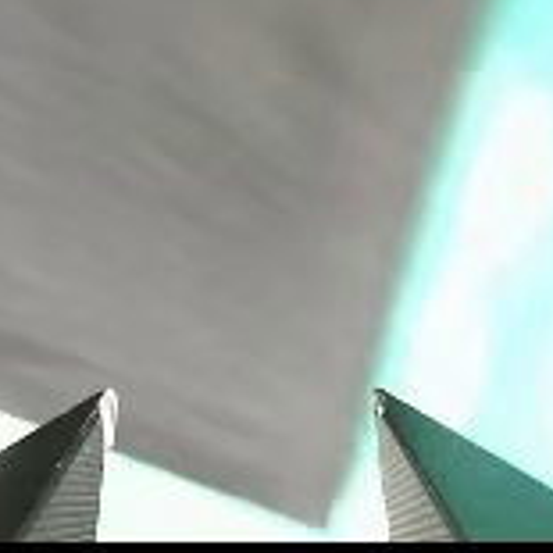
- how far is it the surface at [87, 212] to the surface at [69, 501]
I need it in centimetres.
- 16.5 cm
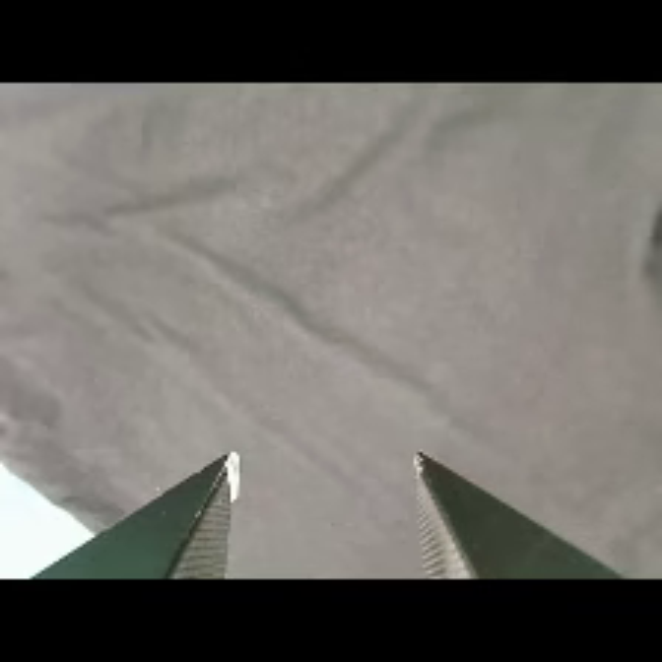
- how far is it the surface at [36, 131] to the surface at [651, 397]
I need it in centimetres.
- 33.6 cm
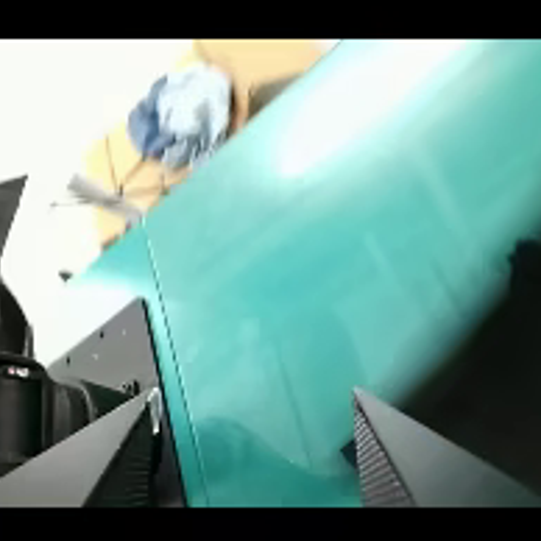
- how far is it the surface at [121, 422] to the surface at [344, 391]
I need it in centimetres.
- 27.0 cm
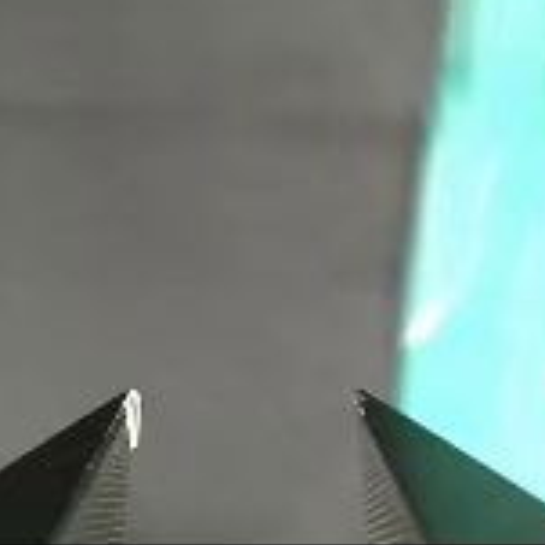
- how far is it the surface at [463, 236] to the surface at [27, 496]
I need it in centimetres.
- 21.2 cm
